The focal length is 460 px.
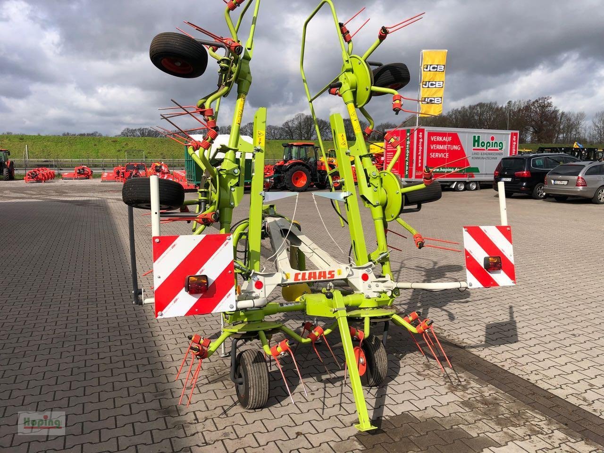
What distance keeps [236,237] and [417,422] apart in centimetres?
224

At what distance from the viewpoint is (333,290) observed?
3.56 metres

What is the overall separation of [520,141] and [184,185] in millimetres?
56008

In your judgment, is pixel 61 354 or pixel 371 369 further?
pixel 61 354

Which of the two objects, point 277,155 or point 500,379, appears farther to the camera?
point 277,155

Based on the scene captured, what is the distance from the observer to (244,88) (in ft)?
13.3

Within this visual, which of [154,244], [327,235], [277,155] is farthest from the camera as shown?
[277,155]

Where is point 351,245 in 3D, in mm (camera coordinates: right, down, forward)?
(468, 180, 4277)

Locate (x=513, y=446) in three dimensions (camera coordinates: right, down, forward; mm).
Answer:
(1317, 1370, 2840)

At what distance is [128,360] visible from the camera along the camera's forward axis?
4.13 m

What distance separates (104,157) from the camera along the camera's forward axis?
189 feet

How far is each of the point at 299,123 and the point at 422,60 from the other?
860 inches

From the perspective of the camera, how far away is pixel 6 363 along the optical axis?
4.03 metres

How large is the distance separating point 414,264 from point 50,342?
5524mm

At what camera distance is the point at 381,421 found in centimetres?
312

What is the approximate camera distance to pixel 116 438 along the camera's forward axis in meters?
2.93

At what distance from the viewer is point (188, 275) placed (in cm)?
298

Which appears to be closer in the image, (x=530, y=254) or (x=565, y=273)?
(x=565, y=273)

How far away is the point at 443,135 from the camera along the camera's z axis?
2109cm

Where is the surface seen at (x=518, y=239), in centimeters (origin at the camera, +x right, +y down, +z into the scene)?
(465, 28, 976)

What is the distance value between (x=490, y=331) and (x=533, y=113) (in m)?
69.2

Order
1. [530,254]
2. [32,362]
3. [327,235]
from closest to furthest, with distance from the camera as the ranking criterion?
1. [32,362]
2. [530,254]
3. [327,235]

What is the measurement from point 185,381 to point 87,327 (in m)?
2.00
